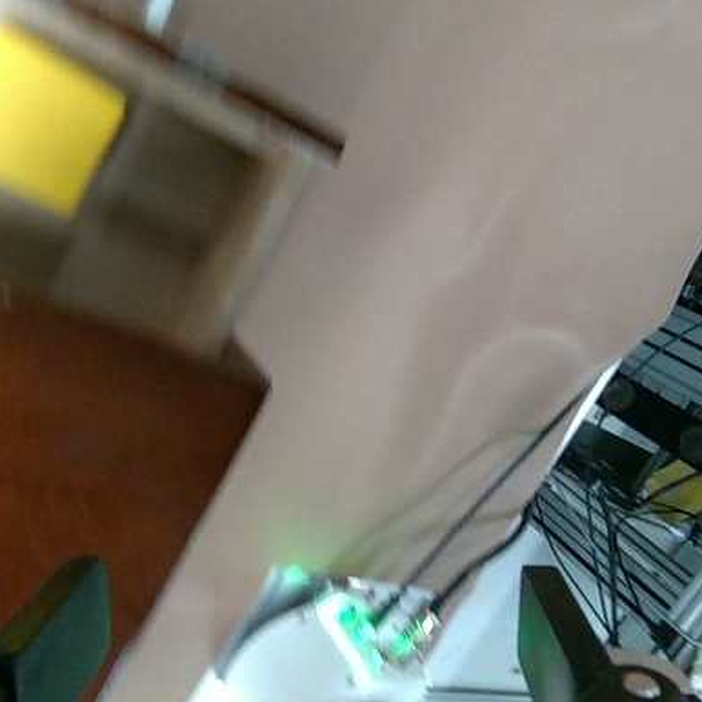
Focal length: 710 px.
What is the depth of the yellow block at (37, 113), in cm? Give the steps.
True size ≈ 5.4 cm
Endpoints: (1, 186), (67, 54)
Size in pixels = √((67 − 1)² + (186 − 54)²) = 148 px
Depth = focal length × true size ÷ size in pixels = 710 × 5.4 ÷ 148 = 25.9 cm
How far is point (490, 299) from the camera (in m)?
0.620
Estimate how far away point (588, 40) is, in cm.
55.5
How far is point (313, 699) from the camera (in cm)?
58.7
